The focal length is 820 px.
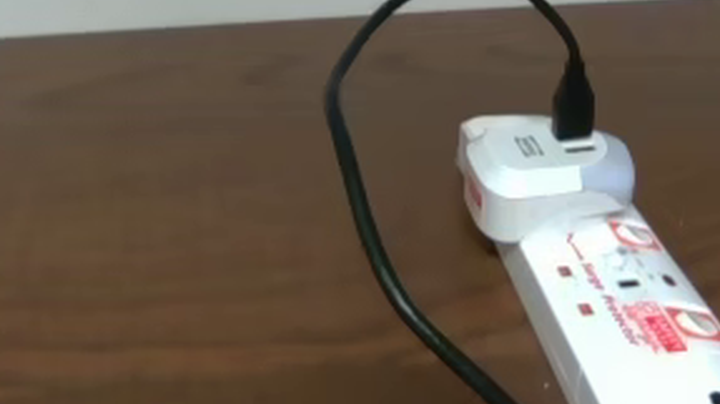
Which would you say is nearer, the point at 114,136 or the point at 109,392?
the point at 109,392

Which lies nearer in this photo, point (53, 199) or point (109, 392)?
point (109, 392)

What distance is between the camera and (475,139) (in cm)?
38.7

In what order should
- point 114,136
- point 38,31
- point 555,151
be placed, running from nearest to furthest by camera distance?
point 555,151 < point 114,136 < point 38,31

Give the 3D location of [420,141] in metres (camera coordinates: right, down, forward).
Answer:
(0.034, -0.035, 0.468)

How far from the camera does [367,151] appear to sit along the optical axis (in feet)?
1.512

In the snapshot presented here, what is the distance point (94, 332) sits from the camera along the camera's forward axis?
34.5cm

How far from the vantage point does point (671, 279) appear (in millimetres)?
334

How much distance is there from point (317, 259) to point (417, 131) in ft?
0.425

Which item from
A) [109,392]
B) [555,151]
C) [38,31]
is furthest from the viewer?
[38,31]

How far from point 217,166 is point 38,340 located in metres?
0.144

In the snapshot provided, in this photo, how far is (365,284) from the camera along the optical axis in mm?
368

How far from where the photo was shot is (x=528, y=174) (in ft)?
1.156

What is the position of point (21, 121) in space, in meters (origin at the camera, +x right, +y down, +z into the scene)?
(-0.209, -0.050, 0.490)

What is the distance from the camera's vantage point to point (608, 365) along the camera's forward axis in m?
0.297

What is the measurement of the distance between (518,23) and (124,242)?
0.351 meters

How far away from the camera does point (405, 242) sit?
1.291 feet

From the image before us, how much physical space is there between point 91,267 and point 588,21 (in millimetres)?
410

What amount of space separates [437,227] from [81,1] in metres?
0.343

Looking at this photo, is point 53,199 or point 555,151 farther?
point 53,199

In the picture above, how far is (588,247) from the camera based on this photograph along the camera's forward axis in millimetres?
349

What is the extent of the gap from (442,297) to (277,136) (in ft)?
0.528

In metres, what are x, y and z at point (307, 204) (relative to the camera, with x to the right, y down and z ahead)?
(-0.028, 0.001, 0.419)
